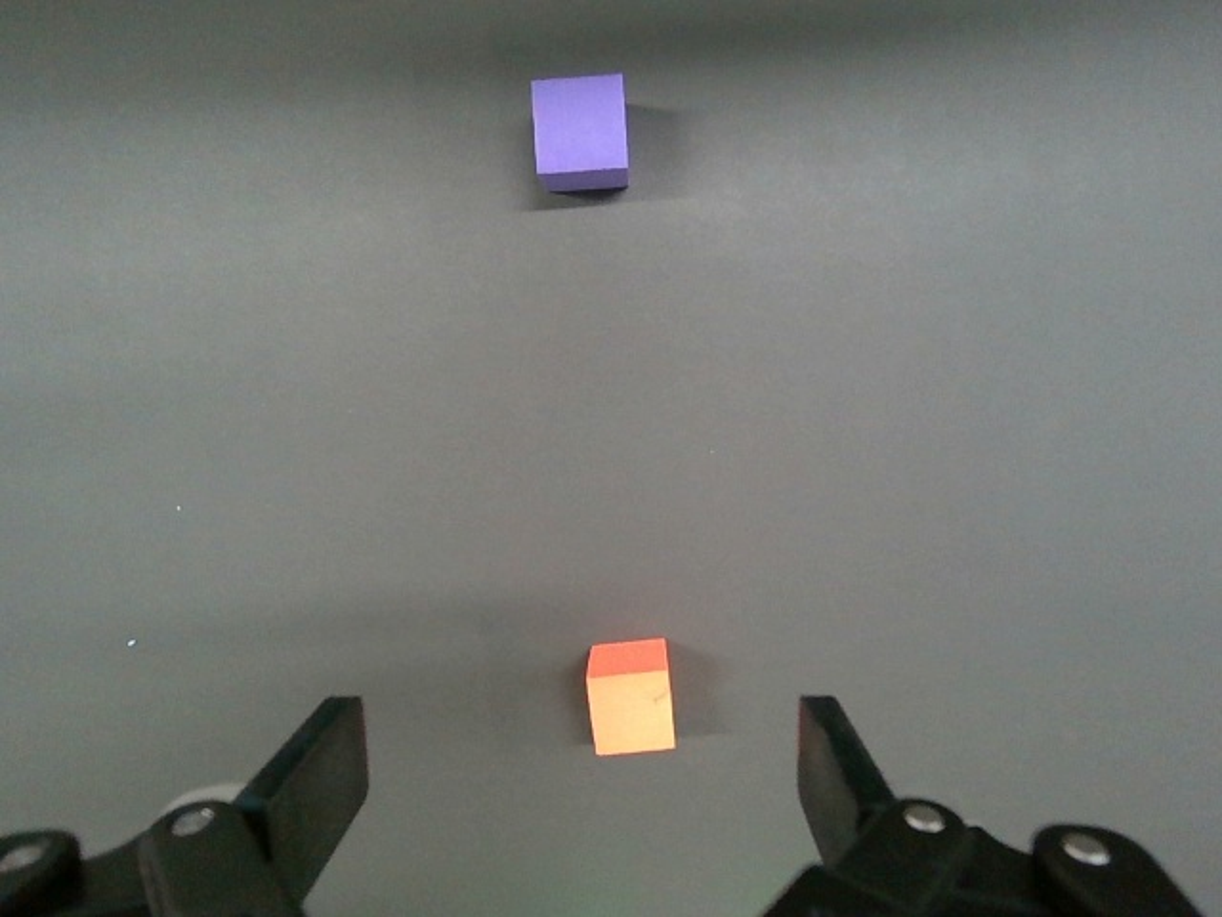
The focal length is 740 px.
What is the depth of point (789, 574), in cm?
58.2
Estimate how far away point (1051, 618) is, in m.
0.58
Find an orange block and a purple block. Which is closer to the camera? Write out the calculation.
Orange block: pixel (625, 673), depth ≈ 54.7 cm
Purple block: pixel (579, 109), depth ≈ 48.6 cm
Compare the depths: 48.6 < 54.7
Closer: purple block
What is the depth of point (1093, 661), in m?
0.58
